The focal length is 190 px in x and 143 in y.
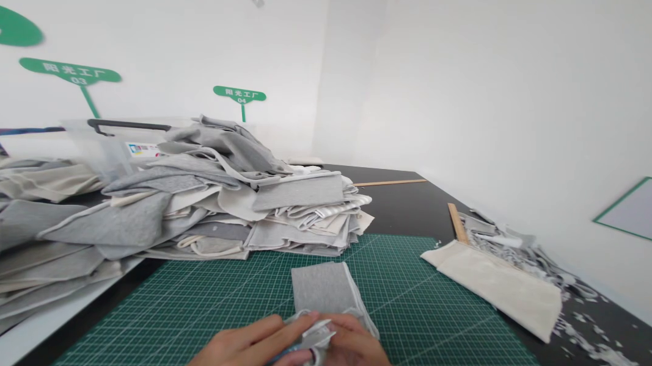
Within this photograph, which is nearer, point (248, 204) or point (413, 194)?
point (248, 204)

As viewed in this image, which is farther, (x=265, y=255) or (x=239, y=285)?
(x=265, y=255)

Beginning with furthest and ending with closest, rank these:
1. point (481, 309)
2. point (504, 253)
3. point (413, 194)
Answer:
1. point (413, 194)
2. point (504, 253)
3. point (481, 309)

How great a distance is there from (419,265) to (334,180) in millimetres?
322

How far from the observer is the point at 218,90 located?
4.256 feet

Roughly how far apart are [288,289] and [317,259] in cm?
9.3

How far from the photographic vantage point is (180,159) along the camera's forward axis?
381 millimetres

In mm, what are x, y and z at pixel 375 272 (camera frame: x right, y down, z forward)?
(104, 248, 385)

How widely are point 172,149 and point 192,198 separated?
0.455ft

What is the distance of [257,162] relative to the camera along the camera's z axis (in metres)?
0.492

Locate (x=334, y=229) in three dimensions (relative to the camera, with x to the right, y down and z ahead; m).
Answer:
(0.019, 0.126, 0.385)

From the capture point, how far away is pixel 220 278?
0.357 metres

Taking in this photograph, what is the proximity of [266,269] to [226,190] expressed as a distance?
0.226 m

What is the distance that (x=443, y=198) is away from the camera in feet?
2.726

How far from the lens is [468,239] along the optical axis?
518 millimetres

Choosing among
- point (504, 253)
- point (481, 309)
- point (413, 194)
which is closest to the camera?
point (481, 309)

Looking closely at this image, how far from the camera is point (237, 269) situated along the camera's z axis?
377 millimetres

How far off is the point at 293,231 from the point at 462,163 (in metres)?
1.243

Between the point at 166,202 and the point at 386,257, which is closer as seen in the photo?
the point at 166,202

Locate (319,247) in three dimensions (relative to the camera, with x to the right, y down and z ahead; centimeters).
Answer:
(-1.4, 19.6, 43.0)

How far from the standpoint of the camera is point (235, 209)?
0.398 m

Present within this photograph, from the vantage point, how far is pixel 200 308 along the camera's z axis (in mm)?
301

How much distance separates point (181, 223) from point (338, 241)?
31.8 cm
